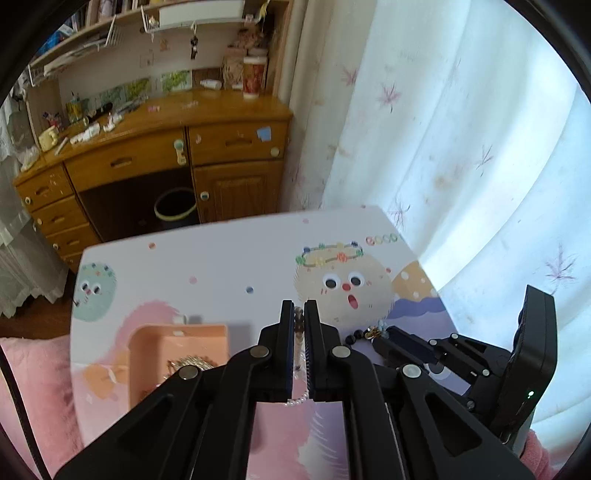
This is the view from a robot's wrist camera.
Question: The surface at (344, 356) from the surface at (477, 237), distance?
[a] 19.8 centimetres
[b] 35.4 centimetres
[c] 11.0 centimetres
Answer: b

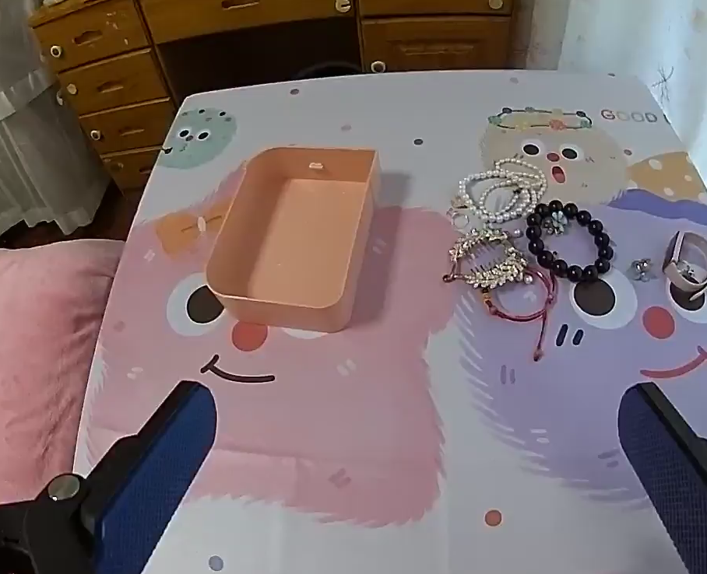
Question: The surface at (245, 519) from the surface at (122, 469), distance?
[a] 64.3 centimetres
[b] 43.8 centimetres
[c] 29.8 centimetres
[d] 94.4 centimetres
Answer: c

